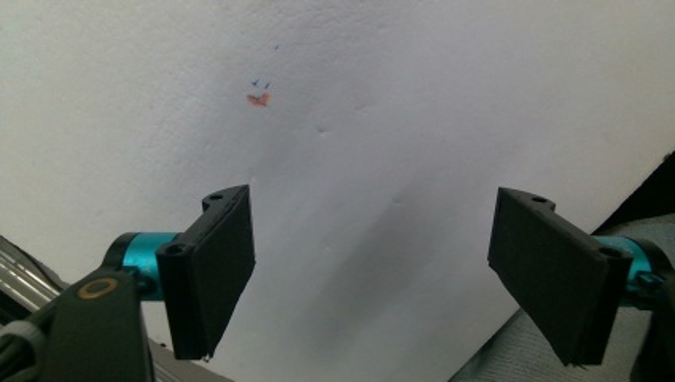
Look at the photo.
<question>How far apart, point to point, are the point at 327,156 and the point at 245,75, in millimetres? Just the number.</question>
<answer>48</answer>
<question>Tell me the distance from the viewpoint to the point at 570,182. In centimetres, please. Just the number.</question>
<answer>13.7</answer>
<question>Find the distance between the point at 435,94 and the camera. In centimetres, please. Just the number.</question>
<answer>13.7</answer>
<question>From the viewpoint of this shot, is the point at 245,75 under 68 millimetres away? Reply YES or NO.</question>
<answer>NO.</answer>
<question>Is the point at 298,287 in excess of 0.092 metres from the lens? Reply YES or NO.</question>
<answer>YES.</answer>
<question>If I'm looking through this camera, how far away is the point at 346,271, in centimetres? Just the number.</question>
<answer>15.5</answer>
